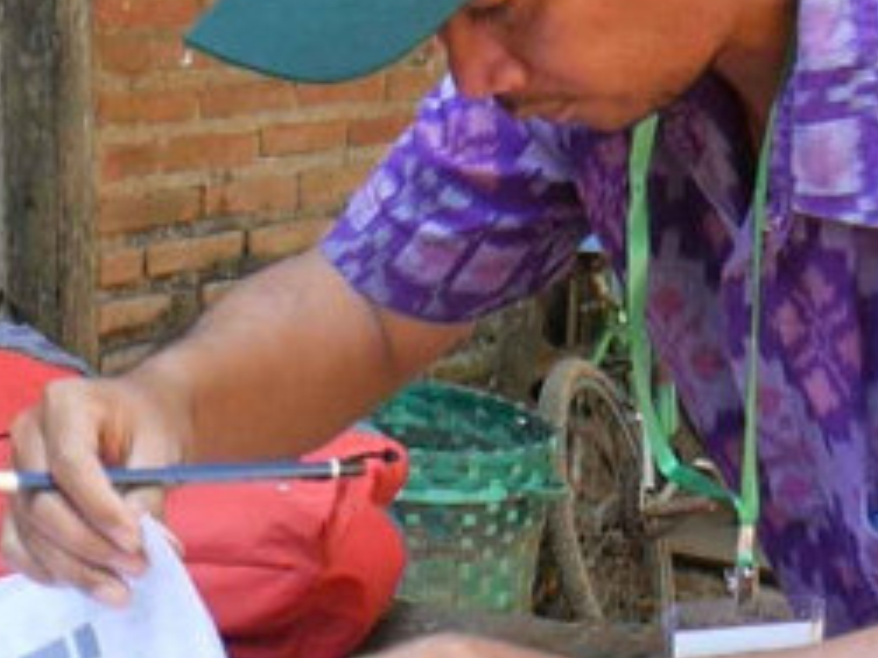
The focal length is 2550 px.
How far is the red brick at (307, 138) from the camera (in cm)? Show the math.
Endpoints: (260, 138), (343, 138)
Actual size ~ 17.0 cm
Size in pixels = 343 - 260 = 83 px
Distance = focal length * actual size / size in pixels = 2550 * 17.0 / 83 = 522.3 cm
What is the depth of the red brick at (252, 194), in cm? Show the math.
Endpoints: (218, 192), (296, 197)
Actual size ~ 15.5 cm
Size in pixels = sqrt((296 - 218)**2 + (197 - 192)**2) = 78 px
Distance = focal length * actual size / size in pixels = 2550 * 15.5 / 78 = 506.7 cm
